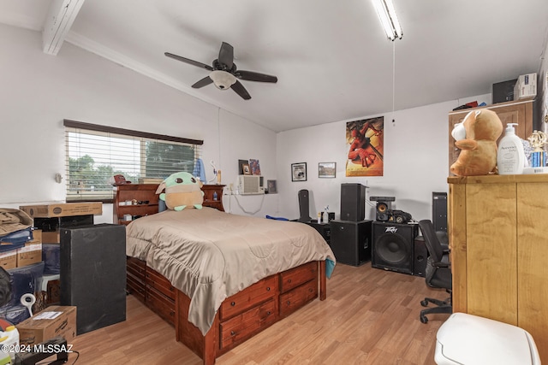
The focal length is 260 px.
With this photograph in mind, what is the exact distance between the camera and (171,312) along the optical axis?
2.21m

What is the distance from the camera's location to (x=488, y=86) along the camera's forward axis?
3.14 meters

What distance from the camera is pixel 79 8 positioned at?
2.41 meters

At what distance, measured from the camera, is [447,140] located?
143 inches

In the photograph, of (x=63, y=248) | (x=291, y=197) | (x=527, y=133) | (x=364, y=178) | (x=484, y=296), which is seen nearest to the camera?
(x=484, y=296)

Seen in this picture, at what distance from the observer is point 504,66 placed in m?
2.69

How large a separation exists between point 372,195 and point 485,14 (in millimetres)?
2768

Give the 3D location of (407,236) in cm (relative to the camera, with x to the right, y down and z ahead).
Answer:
(183, 74, 354)

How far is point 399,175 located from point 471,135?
3.21 meters

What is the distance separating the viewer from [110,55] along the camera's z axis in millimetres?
3420

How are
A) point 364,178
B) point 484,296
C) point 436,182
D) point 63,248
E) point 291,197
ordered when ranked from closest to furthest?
point 484,296, point 63,248, point 436,182, point 364,178, point 291,197

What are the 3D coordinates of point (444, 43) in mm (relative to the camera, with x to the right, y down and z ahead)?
(1614, -1319, 2441)

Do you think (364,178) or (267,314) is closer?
(267,314)

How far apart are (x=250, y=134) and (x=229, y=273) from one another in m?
3.70

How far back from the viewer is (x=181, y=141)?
4082 mm

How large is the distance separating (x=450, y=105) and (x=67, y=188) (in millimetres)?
5138

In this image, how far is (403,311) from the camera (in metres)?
2.50

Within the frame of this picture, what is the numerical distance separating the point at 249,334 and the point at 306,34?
2.79m

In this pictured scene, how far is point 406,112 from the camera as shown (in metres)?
4.03

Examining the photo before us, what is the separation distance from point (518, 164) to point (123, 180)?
3737mm

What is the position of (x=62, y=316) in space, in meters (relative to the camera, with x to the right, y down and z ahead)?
(-1.57, 0.99, 1.91)

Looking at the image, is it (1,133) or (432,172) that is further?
(432,172)
